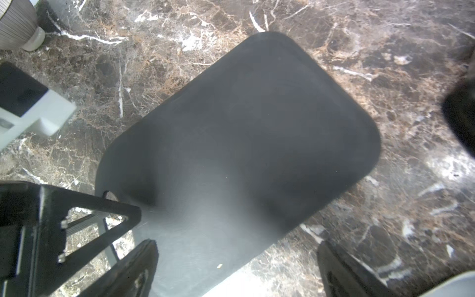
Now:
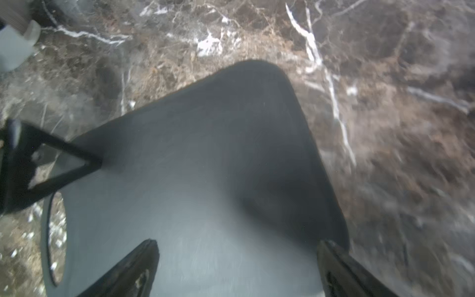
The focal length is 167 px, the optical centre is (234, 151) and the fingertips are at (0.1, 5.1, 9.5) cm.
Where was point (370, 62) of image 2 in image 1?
[309, 51]
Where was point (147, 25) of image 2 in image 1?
[141, 28]
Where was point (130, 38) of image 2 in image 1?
[126, 39]
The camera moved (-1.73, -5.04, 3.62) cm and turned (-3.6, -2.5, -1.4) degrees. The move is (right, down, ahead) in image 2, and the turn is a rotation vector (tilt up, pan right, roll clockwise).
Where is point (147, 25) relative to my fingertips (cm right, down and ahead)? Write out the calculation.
In image 1: (141, 28)
Lens distortion: small, but non-square pixels can throw off triangulation
Depth by eye ≈ 21.5 cm
Right of the camera ≈ -11.3 cm
Down from the camera ≈ -15.2 cm
Offset = (right, down, depth) − fingertips = (-11.3, -15.2, 21.5) − (0.1, 5.1, 9.5) = (-11.4, -20.3, 12.0) cm
Would the fingertips close on that exact spot? no
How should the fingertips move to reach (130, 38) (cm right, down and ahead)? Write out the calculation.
In image 1: (126, 39)
Lens distortion: small, but non-square pixels can throw off triangulation
Depth by eye ≈ 21.9 cm
Right of the camera ≈ -13.8 cm
Down from the camera ≈ -13.9 cm
Offset = (right, down, depth) − fingertips = (-13.8, -13.9, 21.9) − (0.1, 5.1, 9.5) = (-13.9, -19.0, 12.4) cm
Would the fingertips close on that exact spot? no
